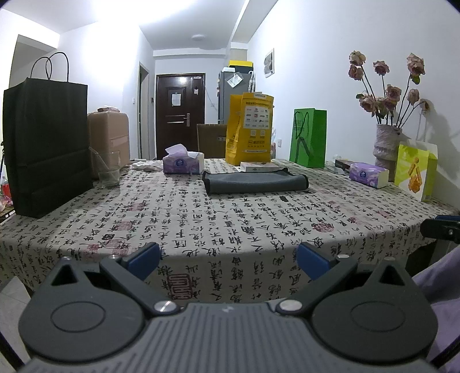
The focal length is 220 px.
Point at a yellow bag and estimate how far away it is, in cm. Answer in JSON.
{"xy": [251, 110], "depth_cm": 80.7}
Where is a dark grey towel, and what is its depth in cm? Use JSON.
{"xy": [280, 180], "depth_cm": 57.9}
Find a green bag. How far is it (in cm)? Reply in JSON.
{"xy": [309, 126], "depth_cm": 87.6}
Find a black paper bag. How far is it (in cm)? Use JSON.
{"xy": [47, 174], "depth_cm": 36.8}
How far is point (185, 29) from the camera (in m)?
3.000
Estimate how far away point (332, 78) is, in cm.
119.7
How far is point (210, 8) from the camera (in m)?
2.313
